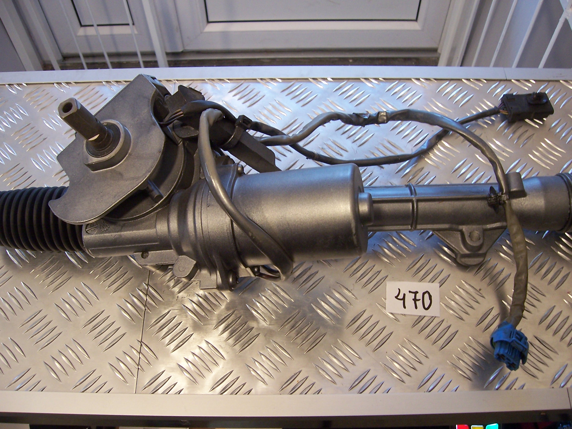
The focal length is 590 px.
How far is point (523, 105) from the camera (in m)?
0.610
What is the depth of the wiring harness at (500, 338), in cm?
50.8
